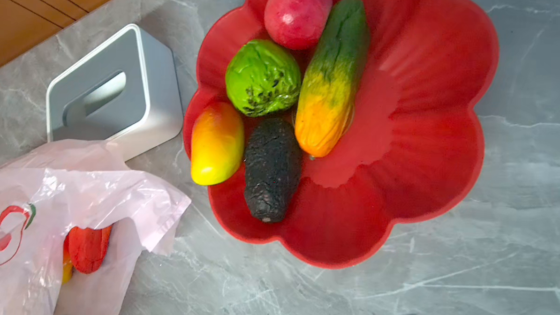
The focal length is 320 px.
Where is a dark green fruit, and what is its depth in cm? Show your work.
Position in the image: (274, 154)
Edges: (272, 222), (274, 118)
Size in the image = sqrt((274 - 272)^2 + (222 - 118)^2) = 104 px
Real size ≈ 8.3 cm
Distance from the camera = focal length * real size / size in the image = 320 * 8.3 / 104 = 25.5 cm
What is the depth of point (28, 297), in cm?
31.7
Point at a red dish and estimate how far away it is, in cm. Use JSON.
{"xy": [399, 169], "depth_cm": 25.3}
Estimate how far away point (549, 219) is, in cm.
21.8
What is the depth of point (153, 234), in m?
0.279
